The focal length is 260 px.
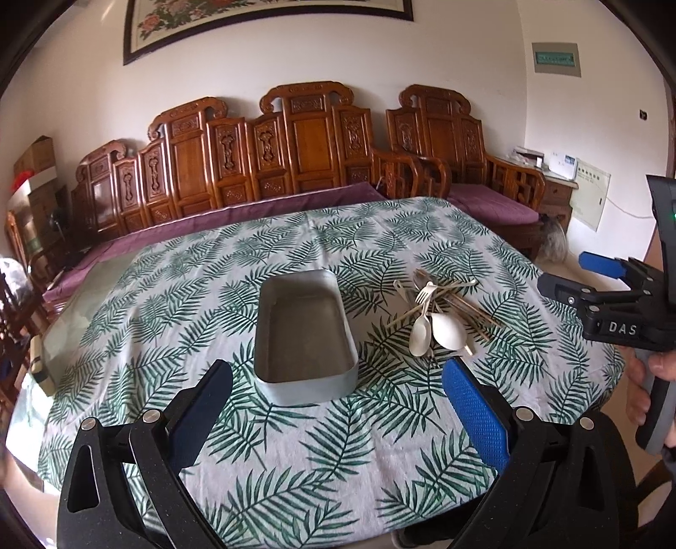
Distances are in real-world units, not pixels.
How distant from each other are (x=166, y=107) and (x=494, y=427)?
5.854 feet

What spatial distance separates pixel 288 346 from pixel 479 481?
1.030ft

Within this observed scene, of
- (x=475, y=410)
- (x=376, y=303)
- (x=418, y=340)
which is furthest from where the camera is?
(x=376, y=303)

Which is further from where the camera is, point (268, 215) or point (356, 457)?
point (268, 215)

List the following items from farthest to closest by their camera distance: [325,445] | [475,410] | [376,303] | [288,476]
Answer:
[376,303], [325,445], [288,476], [475,410]

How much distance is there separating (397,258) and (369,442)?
1.287ft

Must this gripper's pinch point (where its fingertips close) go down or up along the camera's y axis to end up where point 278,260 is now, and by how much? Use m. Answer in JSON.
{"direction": "up", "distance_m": 0.096}

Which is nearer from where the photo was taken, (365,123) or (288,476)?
(288,476)

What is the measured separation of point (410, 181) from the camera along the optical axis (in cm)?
100.2

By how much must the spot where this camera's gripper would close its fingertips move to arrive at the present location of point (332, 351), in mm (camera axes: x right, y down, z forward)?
(-7, 55, 231)

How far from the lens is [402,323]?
15.58 inches

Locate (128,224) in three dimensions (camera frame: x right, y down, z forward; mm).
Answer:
(-1311, -399, 1205)

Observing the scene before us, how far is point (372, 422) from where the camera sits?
27.0 centimetres

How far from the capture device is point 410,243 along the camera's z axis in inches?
23.63

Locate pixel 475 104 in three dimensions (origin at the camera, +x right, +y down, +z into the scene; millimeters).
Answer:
(953, -1260, 1273)

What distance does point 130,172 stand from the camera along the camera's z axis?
1.097 metres

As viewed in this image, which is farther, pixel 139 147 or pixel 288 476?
pixel 139 147

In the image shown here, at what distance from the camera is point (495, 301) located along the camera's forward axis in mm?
418

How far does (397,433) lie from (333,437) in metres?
0.072

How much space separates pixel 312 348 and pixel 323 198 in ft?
3.294

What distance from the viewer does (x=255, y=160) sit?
1.245m

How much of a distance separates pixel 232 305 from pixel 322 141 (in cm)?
116.7

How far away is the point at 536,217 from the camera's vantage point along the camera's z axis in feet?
3.330

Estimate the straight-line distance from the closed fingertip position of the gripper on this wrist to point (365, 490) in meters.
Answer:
0.189

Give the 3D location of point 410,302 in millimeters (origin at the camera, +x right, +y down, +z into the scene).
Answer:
(124, 25, 434)

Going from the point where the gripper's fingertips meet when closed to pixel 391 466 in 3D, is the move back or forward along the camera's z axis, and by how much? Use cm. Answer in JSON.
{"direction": "forward", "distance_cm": 9.4}

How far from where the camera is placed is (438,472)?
21.0cm
